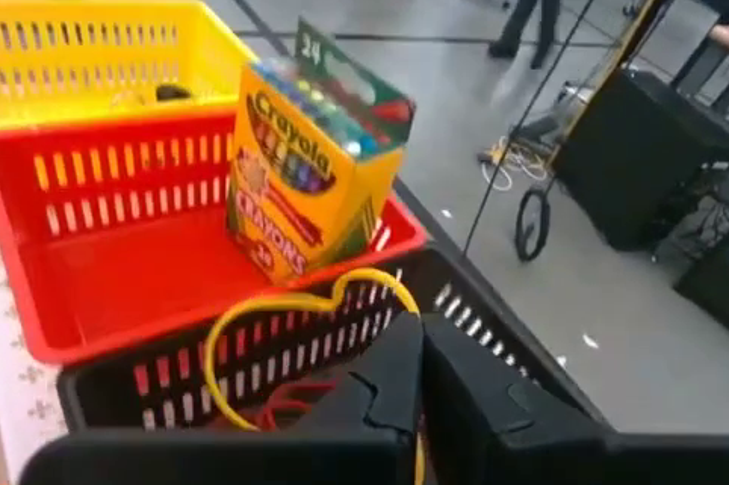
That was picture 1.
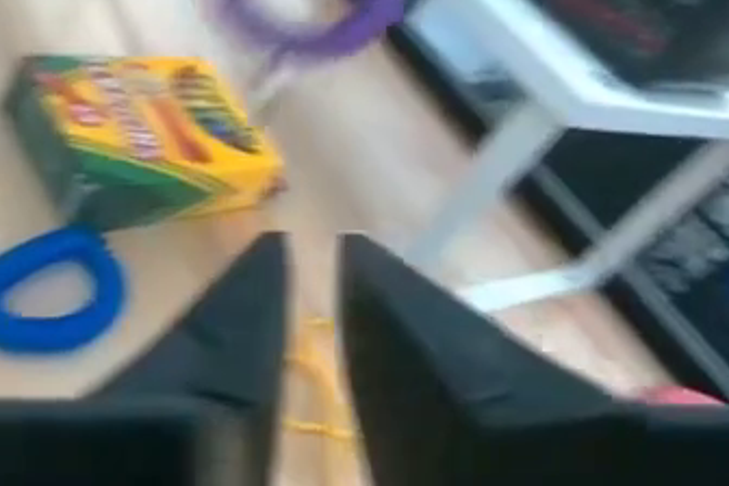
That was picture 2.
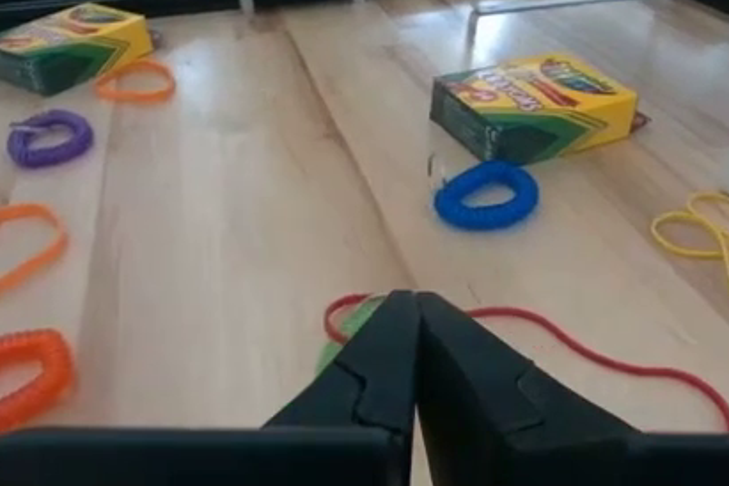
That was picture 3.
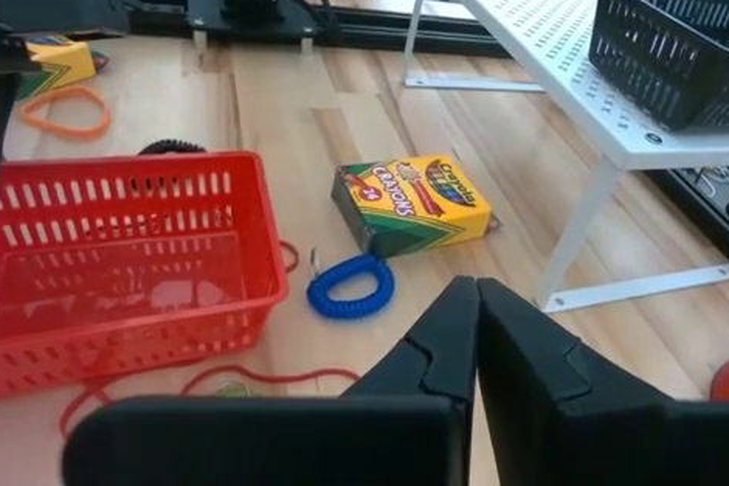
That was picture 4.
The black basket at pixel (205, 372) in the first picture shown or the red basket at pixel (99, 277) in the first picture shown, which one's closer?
Closer: the black basket
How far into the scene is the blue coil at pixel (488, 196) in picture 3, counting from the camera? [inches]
Depth: 11.7 inches.
